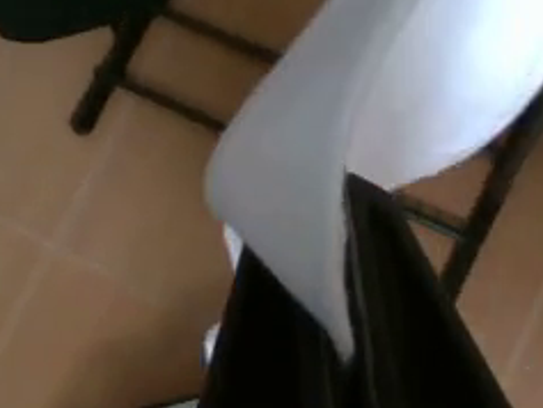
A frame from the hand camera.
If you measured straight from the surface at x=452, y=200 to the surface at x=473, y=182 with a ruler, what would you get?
4.8 centimeters

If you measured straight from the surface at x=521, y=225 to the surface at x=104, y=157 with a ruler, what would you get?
76.5 centimeters

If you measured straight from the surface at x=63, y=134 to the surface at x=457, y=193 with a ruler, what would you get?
74.2 centimeters

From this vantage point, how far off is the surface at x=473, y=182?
The depth is 129.9 centimeters.

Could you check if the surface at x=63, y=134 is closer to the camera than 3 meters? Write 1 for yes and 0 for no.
1

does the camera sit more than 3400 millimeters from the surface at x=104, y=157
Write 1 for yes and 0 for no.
0

